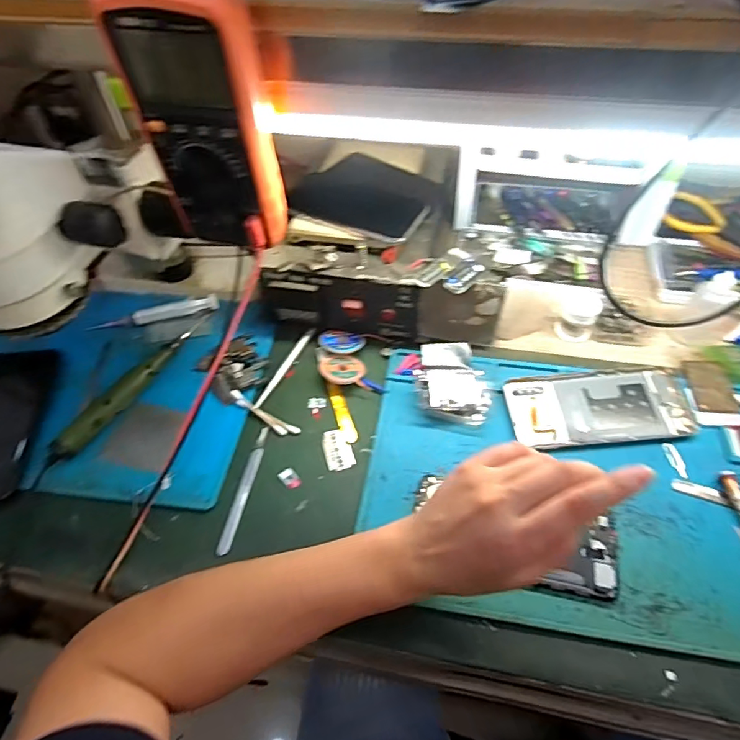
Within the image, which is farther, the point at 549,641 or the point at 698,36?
the point at 549,641

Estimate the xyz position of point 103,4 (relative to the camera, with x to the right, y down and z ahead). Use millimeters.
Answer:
(-155, -213, 295)

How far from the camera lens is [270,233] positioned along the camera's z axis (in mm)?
411

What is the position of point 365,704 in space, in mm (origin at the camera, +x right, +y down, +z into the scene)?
(-5, 360, 516)

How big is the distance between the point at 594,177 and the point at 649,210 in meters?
0.077

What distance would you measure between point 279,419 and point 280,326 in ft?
0.413

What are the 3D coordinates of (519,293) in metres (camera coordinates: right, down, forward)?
(0.164, -0.082, 0.538)

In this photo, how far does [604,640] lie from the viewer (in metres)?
0.339

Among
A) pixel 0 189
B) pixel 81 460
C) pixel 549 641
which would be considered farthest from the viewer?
pixel 81 460

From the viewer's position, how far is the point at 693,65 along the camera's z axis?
1.001 ft

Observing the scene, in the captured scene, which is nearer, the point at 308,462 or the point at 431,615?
the point at 431,615

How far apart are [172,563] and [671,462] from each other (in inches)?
16.84

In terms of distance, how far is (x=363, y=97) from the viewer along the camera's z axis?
1.213ft

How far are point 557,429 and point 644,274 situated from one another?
10.47 inches

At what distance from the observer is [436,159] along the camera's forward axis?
1.895ft

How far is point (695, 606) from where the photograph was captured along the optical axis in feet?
1.146

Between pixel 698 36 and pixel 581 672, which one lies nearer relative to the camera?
pixel 698 36

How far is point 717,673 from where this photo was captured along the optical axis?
32.2 centimetres

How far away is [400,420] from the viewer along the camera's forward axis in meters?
0.464

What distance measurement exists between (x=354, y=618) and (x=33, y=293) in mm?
325

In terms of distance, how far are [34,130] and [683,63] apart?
0.804 metres

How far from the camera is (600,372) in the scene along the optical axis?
1.550ft

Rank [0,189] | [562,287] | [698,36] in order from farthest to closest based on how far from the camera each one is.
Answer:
1. [562,287]
2. [0,189]
3. [698,36]
